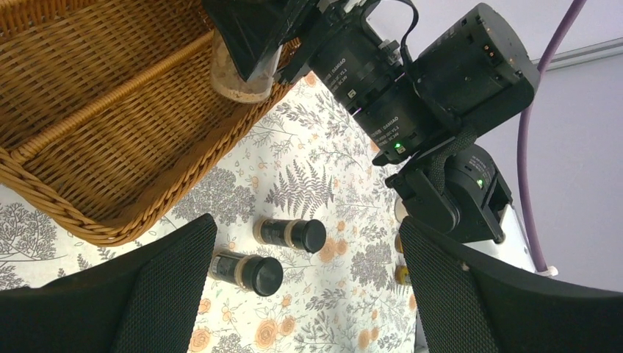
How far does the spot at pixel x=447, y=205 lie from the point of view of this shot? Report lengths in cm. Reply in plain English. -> Looking through the camera, the spot at pixel x=447, y=205 is about 22.5 cm away.
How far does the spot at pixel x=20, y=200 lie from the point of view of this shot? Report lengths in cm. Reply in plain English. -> Looking through the camera, the spot at pixel x=20, y=200 is about 27.1 cm away.
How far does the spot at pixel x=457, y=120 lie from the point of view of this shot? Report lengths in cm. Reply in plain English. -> Looking through the camera, the spot at pixel x=457, y=120 is about 21.2 cm away.
